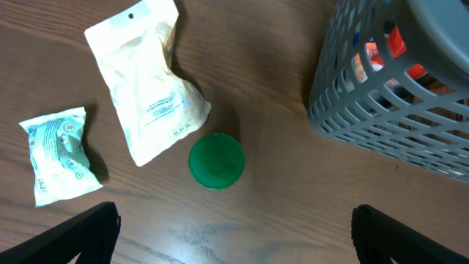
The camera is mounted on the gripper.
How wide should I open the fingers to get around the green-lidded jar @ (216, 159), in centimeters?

6.5 cm

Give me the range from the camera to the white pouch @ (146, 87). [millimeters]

335 mm

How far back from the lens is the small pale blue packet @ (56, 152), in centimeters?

29.2 cm

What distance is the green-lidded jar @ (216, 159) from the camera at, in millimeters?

274 mm

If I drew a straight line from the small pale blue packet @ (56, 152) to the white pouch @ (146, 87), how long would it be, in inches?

5.4 in

